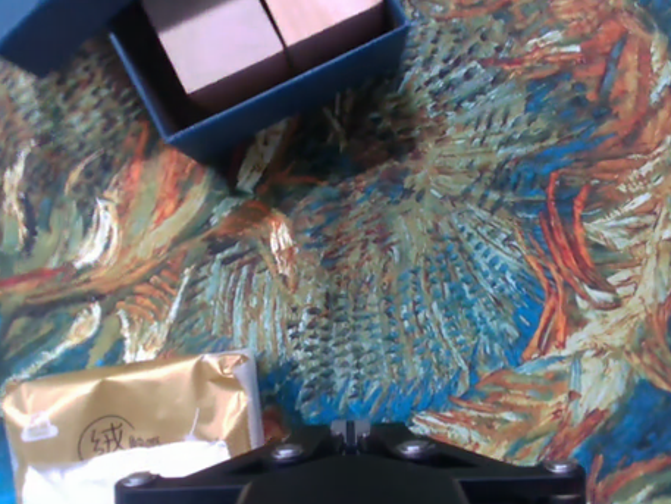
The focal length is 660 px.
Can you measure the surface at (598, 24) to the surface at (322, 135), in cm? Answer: 19.3 cm
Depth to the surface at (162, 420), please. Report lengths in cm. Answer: 37.5 cm
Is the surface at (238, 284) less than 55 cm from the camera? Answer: Yes
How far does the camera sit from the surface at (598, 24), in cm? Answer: 42.5 cm
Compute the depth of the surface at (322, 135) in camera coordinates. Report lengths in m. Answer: 0.425 m
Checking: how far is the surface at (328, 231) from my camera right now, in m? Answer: 0.424 m
